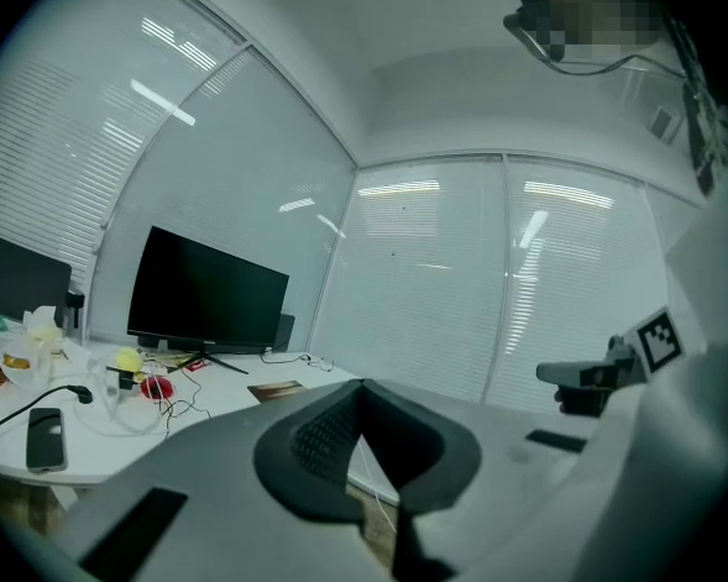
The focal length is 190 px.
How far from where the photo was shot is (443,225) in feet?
3.520

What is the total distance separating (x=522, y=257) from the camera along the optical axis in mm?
841

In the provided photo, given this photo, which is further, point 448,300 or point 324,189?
point 324,189

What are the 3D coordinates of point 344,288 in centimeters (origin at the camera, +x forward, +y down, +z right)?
(128.5, -1.7, -13.7)

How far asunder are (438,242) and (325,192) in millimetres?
849

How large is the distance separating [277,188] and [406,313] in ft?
3.352

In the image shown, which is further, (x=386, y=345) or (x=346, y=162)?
(x=346, y=162)

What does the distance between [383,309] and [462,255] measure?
55.9 centimetres

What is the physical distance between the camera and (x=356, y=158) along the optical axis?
1.430 meters

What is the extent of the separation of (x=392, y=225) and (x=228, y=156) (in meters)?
1.033

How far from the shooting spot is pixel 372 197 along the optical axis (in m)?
1.363

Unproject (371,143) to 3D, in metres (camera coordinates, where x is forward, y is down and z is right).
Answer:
(1.512, -1.405, 0.086)

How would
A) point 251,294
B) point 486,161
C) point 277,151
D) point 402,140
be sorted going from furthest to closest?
point 402,140
point 486,161
point 277,151
point 251,294

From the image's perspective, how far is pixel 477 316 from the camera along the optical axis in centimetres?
89.0

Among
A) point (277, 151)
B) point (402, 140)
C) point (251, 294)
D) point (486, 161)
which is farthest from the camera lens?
point (402, 140)

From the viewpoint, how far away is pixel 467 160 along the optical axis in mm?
1083

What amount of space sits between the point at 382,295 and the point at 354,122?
5.120ft

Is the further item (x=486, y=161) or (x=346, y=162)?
(x=346, y=162)

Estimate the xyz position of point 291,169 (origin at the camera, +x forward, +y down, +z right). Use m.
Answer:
(0.949, -0.726, -0.427)

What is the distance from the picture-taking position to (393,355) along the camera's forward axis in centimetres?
103.4

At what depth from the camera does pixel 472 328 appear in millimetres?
888

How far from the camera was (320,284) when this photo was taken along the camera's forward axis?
4.412 feet

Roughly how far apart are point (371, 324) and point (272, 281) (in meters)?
0.628
